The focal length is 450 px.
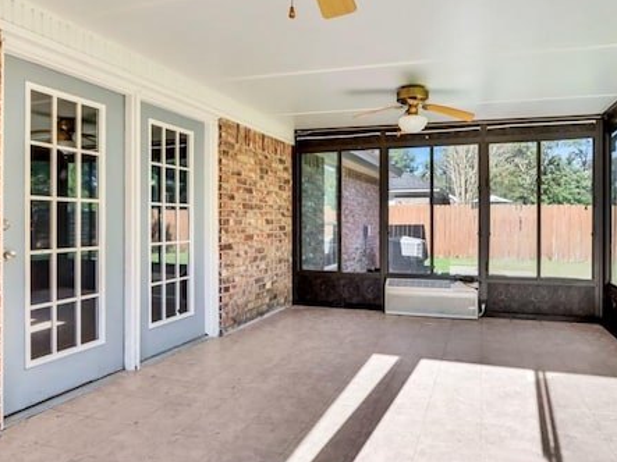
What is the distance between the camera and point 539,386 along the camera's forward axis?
3284 mm

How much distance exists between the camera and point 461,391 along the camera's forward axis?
3.23 meters

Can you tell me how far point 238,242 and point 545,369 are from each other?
3406 mm

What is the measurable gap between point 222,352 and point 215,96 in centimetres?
257

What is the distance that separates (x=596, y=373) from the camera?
138 inches

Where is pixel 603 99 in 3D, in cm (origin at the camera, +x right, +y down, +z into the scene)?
(316, -141, 443)

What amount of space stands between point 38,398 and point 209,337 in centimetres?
180

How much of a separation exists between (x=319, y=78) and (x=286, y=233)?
281cm

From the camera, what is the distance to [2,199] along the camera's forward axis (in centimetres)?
285

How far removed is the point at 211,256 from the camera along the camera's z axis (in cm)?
485

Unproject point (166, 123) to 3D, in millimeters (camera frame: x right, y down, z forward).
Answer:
(-1302, -1009, 4280)

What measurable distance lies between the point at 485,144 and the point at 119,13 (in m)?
4.47

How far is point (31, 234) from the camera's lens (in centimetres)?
313

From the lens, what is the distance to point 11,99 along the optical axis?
2980 millimetres

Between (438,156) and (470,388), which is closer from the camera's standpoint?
(470,388)

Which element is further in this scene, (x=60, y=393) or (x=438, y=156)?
(x=438, y=156)

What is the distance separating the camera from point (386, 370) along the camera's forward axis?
3731mm

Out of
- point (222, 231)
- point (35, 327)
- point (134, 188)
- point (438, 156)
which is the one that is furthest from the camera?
point (438, 156)

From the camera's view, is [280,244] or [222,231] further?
[280,244]

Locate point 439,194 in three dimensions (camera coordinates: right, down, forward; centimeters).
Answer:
(179, -50, 591)

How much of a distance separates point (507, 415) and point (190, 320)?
10.2ft

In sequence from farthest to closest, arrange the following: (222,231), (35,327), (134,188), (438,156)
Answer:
(438,156) > (222,231) > (134,188) > (35,327)

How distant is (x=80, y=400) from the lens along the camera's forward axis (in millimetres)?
3275
